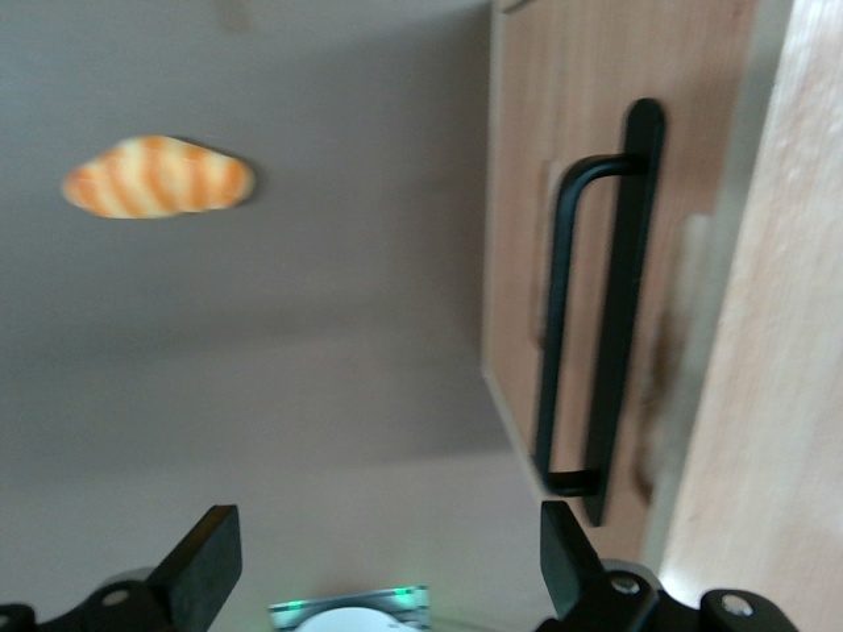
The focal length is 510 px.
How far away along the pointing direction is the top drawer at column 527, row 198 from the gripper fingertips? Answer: 209 millimetres or so.
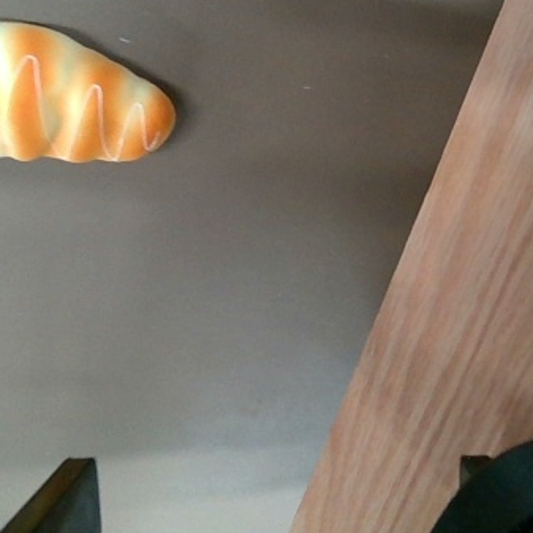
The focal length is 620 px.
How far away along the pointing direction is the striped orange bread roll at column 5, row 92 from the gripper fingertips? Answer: 115 millimetres or so.
